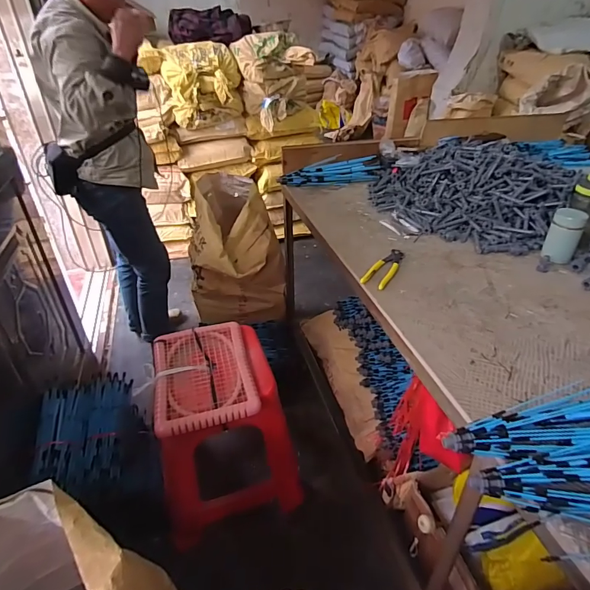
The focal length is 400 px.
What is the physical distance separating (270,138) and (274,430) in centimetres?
170.1

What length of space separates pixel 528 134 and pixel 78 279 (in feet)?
7.718

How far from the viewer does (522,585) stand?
0.868 metres

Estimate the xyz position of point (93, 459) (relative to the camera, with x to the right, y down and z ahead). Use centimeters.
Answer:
(-53.0, 42.8, 108.9)

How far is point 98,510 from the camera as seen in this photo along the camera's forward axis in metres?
1.040

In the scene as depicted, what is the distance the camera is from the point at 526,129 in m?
1.502

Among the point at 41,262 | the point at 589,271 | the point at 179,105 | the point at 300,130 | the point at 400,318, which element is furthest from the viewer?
the point at 300,130

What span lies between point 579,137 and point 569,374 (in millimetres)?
2201

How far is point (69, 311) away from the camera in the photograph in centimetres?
152.6

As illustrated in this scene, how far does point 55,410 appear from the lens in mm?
1096

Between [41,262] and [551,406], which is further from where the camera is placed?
[41,262]

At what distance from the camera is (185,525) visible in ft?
3.406

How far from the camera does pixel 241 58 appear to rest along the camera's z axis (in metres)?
1.955

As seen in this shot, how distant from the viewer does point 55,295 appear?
1437 mm

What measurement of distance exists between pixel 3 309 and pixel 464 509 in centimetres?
117.1

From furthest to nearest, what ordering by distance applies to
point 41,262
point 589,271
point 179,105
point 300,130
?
point 300,130
point 179,105
point 41,262
point 589,271

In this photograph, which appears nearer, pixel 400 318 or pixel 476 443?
pixel 476 443

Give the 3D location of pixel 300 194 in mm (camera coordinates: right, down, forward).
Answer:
(17, -323, 1242)

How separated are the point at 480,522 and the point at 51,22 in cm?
172.6

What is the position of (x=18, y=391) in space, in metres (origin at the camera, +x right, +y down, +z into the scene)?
(-0.703, 0.240, 1.047)

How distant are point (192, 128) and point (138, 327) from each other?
105.2 centimetres

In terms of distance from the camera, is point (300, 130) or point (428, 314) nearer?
point (428, 314)

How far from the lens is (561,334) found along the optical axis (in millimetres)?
705
